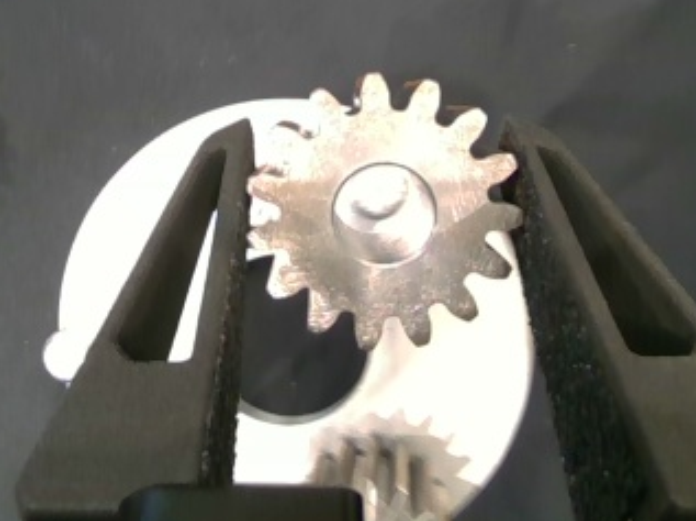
1. What's the camera depth reading for the carrier pin?
10.9 cm
2. Wider than 3 cm? I mean the carrier pin. Yes or no?
no
